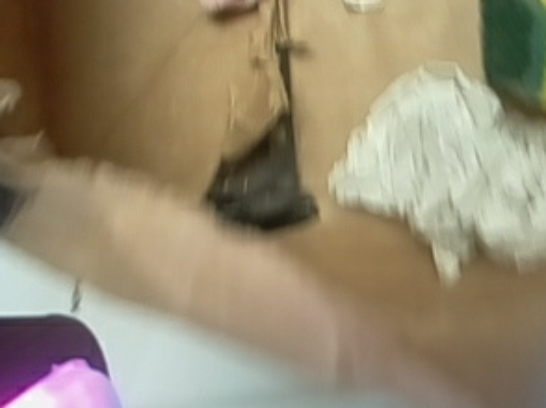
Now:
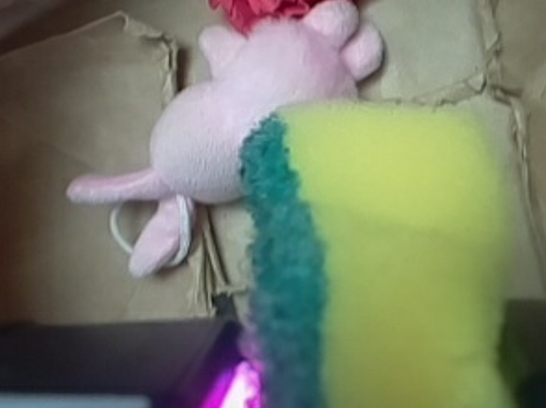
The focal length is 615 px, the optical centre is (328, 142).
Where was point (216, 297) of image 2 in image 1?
[279, 49]
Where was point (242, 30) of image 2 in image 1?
out of view
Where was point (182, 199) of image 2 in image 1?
out of view
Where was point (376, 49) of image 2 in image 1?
out of view
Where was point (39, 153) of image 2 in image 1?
out of view
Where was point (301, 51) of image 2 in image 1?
out of view
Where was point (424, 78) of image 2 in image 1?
out of view
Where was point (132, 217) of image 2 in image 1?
out of view
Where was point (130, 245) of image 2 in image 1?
out of view
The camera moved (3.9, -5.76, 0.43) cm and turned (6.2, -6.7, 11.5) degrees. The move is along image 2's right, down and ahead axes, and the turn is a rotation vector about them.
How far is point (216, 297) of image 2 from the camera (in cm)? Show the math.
Same point in image 1: (279, 49)
Lens distortion: small
Corrected for the turn = (279, 49) rotated by (-6.2, 6.7, -11.5) degrees = (340, 120)
Disparity in y = 120 − 297 = -177 px
Pixels from centre = 120 − 142 = -22 px
Depth = (focal length × move down − pixels from centre × move ahead) ÷ disparity = (615 × (-5.76) − (-22) × 0.43) ÷ (-177) = (-3542.4 − (-9.46)) ÷ (-177) = -3532.94 ÷ (-177) = 20.0 cm
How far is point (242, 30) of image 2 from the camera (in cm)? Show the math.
Same point in image 1: out of view, so can't triangulate
Depth by eye ≈ 19.2 cm
